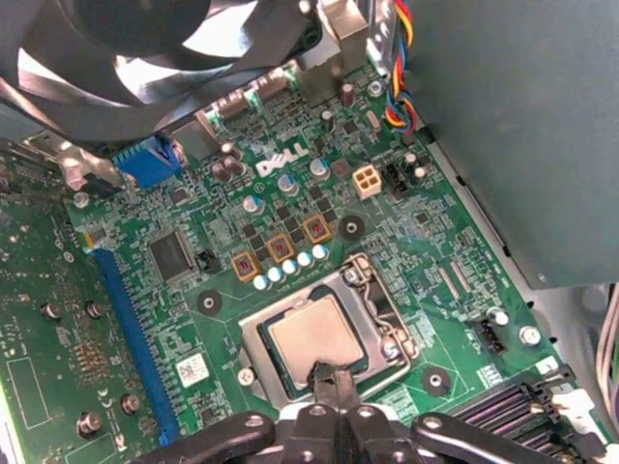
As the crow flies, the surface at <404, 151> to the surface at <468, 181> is 0.033 m.
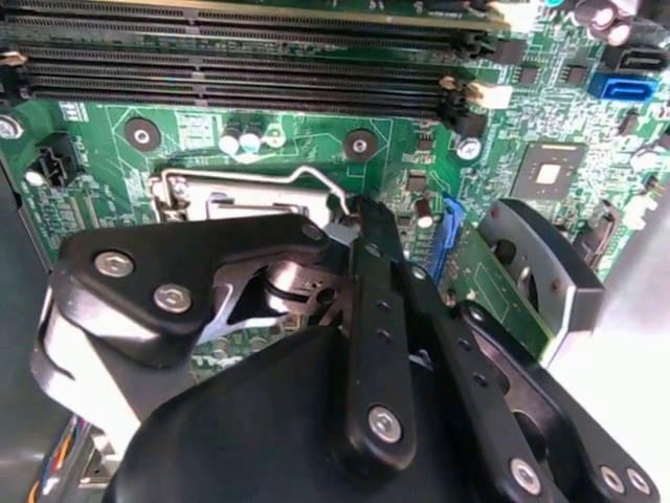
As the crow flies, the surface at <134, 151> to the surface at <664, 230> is 0.215 m.
